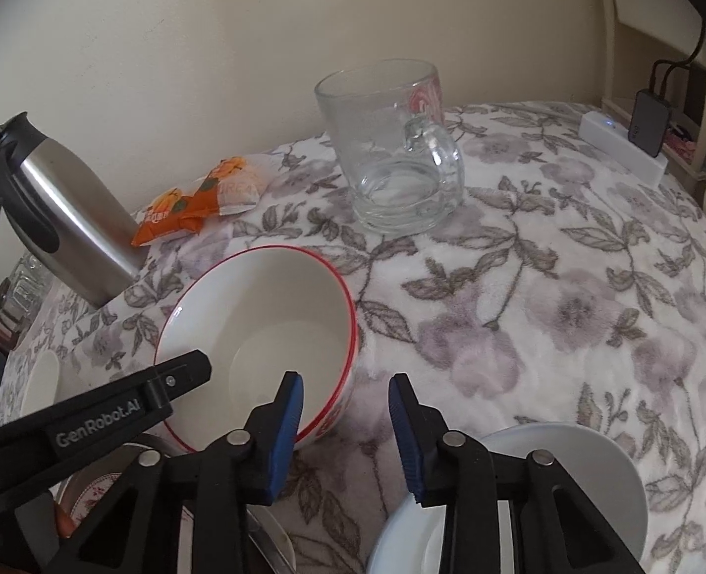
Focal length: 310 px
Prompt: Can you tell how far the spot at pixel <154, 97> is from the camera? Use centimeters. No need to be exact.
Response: around 31 centimetres

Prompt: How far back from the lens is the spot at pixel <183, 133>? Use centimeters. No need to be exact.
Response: around 36 centimetres

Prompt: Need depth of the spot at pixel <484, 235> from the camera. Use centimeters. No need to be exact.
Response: around 20 centimetres

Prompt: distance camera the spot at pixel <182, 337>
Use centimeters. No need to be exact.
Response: around 16 centimetres

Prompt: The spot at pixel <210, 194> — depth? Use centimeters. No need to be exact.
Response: around 28 centimetres

